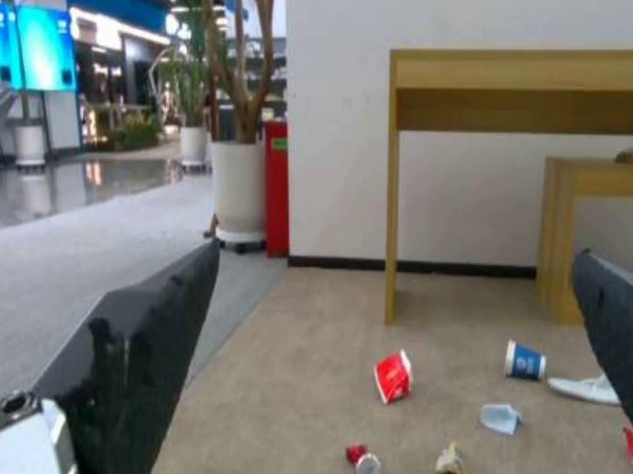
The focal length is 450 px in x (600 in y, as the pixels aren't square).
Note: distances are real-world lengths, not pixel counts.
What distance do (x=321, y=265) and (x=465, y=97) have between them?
977 millimetres

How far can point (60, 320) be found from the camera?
183.5 cm

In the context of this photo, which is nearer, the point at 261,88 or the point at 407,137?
the point at 407,137

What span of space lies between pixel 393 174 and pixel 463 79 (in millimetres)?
335

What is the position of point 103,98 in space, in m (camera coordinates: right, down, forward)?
(-3.089, -1.516, 6.977)

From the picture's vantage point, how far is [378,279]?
216.1 cm

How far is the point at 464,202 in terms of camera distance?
7.062 ft

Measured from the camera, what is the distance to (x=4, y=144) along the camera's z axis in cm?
563.1

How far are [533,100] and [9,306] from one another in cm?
224.6

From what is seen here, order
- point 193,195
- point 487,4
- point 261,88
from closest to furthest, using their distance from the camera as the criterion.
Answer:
point 487,4 < point 261,88 < point 193,195

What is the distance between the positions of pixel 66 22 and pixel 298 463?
268.80 inches

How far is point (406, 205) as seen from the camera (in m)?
2.219

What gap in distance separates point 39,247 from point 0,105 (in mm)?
3491

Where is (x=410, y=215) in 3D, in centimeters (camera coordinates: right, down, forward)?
(47.5, -7.8, 222.3)

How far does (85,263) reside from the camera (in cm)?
252.9

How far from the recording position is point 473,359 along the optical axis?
1415 mm

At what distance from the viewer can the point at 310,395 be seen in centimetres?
127.3

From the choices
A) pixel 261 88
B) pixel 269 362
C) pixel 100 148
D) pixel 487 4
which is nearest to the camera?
pixel 269 362

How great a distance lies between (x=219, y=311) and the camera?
6.124 feet

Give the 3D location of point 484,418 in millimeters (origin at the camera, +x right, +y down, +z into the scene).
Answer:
(434, 352, 1106)

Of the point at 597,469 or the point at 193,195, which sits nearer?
the point at 597,469

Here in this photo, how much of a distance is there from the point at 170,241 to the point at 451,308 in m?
1.871

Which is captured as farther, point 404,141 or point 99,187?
point 99,187
